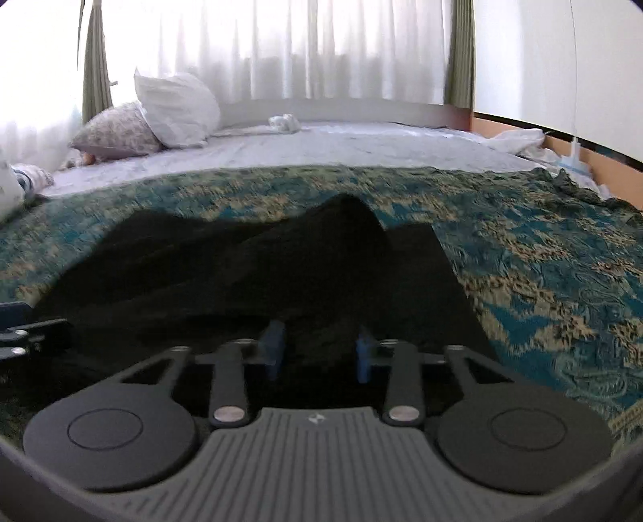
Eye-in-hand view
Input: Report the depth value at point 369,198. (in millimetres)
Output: roughly 438 mm
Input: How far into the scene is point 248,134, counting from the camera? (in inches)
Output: roughly 46.9 in
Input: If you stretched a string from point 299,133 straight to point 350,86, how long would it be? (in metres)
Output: roughly 0.653 m
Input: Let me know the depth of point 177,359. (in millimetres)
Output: roughly 77 mm
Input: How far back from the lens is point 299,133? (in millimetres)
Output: roughly 1126 mm
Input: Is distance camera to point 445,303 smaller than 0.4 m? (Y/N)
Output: Y
